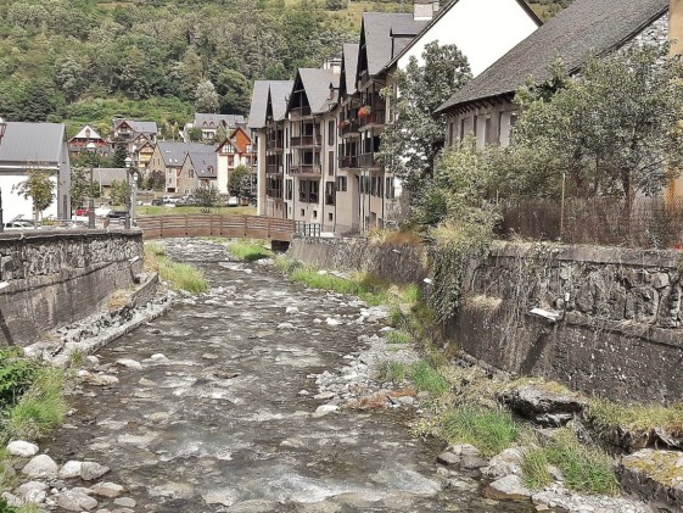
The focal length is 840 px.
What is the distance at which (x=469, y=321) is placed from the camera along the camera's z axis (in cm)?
2039

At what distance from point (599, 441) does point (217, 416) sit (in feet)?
23.4

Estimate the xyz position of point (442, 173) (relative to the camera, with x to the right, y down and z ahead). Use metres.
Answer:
(3.03, -2.48, 24.91)

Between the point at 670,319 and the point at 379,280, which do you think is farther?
the point at 379,280

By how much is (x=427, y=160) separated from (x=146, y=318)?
14.2 m

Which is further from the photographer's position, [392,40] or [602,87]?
[392,40]

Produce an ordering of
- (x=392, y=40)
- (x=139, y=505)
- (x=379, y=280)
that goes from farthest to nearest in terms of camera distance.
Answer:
(x=392, y=40)
(x=379, y=280)
(x=139, y=505)

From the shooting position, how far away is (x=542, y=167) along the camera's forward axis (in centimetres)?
1918

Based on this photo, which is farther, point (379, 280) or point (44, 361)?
point (379, 280)

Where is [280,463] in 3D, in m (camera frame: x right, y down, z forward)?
(-0.97, 3.32, 13.58)

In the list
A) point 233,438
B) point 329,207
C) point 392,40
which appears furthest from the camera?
point 329,207

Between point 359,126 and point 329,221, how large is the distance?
11396 mm

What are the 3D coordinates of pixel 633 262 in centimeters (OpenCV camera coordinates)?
(503, 10, 1431)

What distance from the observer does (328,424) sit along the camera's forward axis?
15872mm

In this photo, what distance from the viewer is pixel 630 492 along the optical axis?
39.2ft

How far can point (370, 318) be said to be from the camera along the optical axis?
2848 centimetres

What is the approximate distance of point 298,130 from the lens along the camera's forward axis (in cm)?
6584

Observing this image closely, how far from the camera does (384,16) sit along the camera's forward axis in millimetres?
47180

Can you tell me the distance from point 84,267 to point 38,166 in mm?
37250

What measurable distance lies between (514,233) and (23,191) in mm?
40887

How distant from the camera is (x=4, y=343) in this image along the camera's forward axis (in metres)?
17.8

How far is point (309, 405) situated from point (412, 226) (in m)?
16.4

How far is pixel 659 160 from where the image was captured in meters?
17.5
